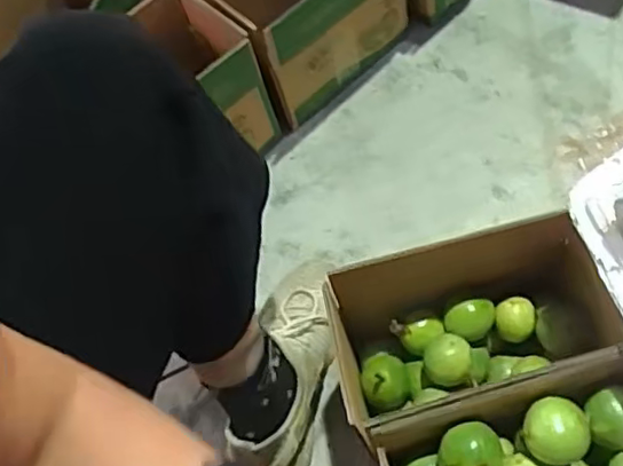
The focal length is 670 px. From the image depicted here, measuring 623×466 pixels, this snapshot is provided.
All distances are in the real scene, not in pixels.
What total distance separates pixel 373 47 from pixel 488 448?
22.57 inches

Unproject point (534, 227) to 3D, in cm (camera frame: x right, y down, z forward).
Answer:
(19.7, -0.4, 57.9)

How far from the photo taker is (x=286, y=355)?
0.677 metres

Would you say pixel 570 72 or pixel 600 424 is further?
pixel 570 72

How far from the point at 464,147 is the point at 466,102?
83mm

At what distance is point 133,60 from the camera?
16.65 inches

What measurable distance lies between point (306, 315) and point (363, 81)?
14.27 inches

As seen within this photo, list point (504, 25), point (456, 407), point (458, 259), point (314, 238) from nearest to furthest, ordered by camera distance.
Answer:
point (456, 407), point (458, 259), point (314, 238), point (504, 25)

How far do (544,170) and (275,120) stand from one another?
1.143ft

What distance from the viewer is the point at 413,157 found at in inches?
33.42

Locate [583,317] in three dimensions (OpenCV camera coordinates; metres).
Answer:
(0.259, 0.082, 0.625)

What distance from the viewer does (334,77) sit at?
2.910ft

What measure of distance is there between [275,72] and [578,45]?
17.20 inches

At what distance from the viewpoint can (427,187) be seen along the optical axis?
0.822m

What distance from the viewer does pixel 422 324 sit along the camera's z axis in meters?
0.661

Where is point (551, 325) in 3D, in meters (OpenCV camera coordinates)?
(0.234, 0.091, 0.646)

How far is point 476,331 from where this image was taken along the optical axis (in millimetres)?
650

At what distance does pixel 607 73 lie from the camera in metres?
0.877

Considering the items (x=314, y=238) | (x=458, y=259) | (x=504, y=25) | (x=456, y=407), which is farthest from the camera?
(x=504, y=25)

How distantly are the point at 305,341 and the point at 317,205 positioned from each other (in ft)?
0.674

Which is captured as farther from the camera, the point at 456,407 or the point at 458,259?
the point at 458,259

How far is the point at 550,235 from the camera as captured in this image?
1.974 ft

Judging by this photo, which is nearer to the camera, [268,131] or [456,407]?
[456,407]
